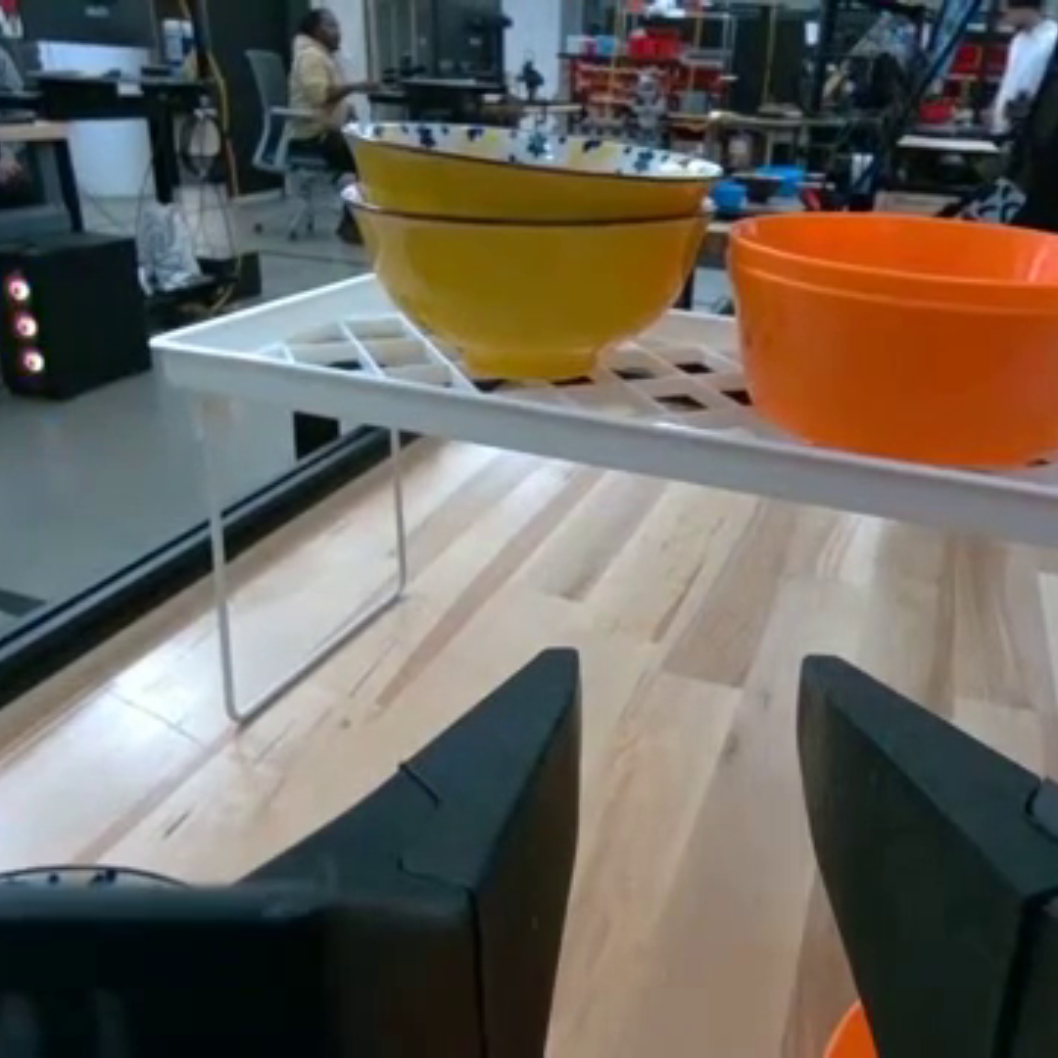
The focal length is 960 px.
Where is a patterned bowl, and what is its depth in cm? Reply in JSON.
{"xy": [442, 171], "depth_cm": 26.6}
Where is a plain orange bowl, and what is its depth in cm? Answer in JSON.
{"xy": [950, 383], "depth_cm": 24.1}
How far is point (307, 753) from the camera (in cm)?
36.4
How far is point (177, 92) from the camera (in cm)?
352.8
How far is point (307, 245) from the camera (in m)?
4.162
